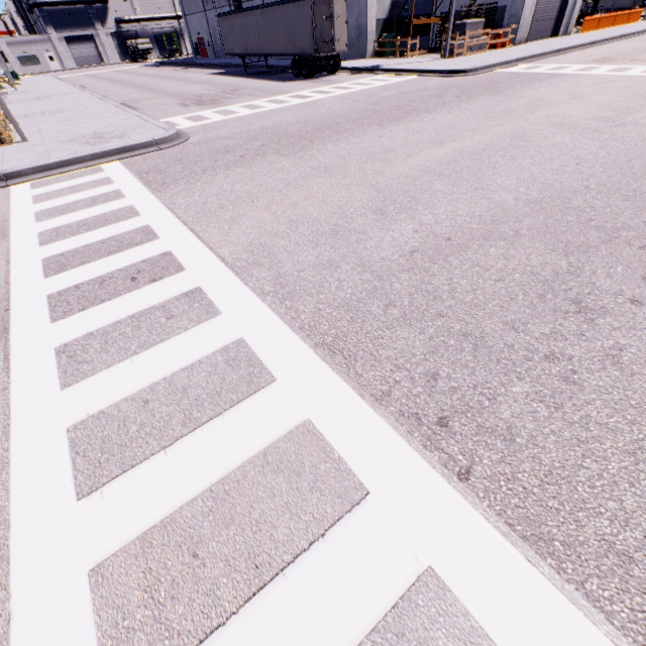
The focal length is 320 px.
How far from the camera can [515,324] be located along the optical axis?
12.0 feet

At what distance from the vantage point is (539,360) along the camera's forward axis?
10.7ft

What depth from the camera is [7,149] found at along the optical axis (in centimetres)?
1142

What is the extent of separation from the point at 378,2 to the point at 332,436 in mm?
34577

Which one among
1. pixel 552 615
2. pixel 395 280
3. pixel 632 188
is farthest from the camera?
pixel 632 188

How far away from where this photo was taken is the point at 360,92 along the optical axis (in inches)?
643

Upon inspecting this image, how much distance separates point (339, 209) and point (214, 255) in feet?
8.43

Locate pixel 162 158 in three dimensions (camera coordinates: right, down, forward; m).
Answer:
(-4.97, -5.06, 9.97)

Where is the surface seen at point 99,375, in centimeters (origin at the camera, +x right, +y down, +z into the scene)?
(-248, 59, 358)

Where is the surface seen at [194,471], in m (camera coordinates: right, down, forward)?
(-1.08, 1.25, 2.70)

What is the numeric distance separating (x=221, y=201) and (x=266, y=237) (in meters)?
2.20

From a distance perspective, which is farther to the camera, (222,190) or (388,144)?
(388,144)

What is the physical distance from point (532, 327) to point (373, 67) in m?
25.1

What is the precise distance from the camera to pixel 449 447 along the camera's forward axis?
106 inches

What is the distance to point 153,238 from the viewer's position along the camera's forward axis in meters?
5.97

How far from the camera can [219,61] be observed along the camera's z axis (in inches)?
1610

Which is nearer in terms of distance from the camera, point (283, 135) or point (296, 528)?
point (296, 528)

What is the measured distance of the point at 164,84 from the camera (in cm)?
2714

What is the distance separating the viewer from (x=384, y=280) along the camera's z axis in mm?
4477

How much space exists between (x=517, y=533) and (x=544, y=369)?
63.7 inches

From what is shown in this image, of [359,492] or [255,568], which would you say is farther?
[359,492]

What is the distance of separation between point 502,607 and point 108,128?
17.4 metres

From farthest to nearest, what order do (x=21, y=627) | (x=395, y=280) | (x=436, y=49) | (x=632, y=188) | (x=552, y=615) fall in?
(x=436, y=49) → (x=632, y=188) → (x=395, y=280) → (x=21, y=627) → (x=552, y=615)
